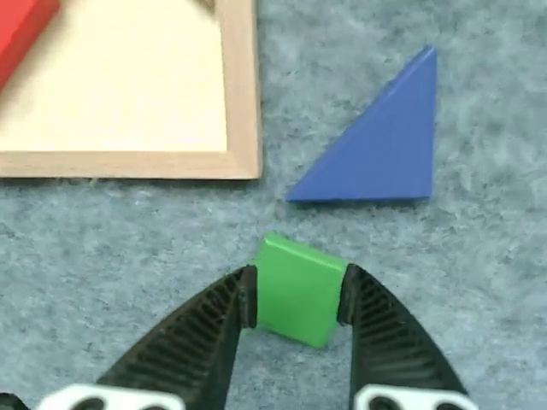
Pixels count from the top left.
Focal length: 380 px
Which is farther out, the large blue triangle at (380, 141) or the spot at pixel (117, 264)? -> The spot at pixel (117, 264)
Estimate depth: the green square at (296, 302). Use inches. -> Approx. 5.4in
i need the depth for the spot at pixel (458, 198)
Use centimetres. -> Approx. 12.9cm
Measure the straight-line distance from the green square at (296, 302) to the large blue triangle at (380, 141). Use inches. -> Approx. 2.5in
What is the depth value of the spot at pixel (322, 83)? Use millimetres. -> Approx. 123mm
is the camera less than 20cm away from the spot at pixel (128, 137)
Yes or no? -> Yes
